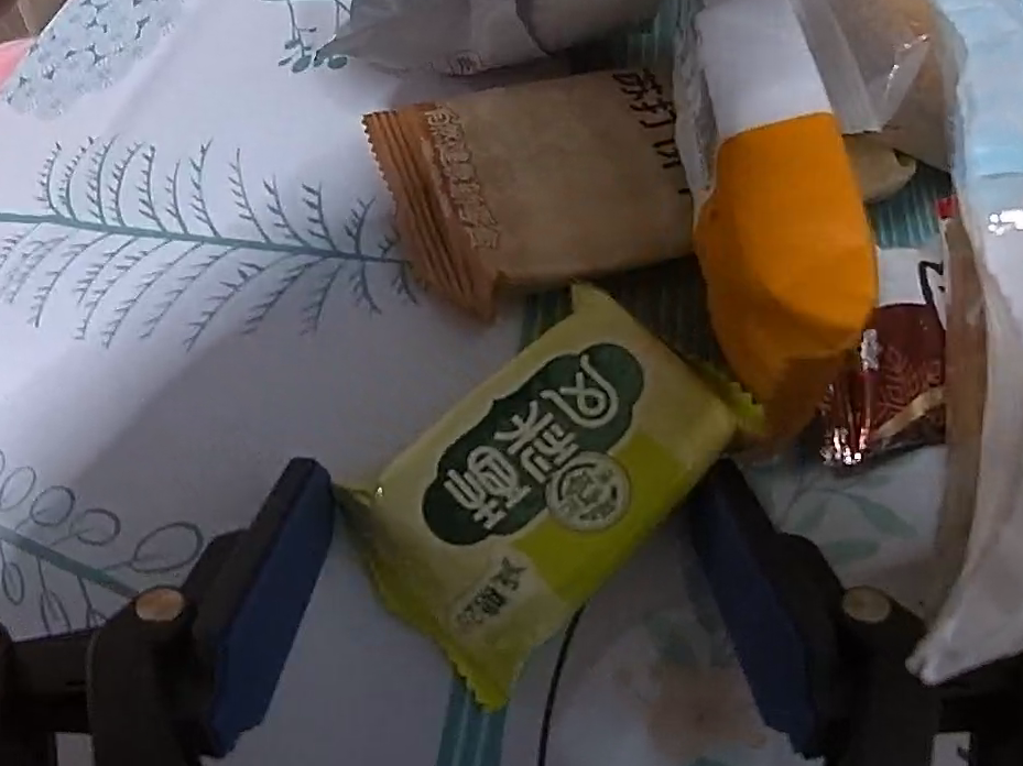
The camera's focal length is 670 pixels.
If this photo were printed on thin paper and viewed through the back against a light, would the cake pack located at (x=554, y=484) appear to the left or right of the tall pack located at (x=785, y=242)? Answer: right
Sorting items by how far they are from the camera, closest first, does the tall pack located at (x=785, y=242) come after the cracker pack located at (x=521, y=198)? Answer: no
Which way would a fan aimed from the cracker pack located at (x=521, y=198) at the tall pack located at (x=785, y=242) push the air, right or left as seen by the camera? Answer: right
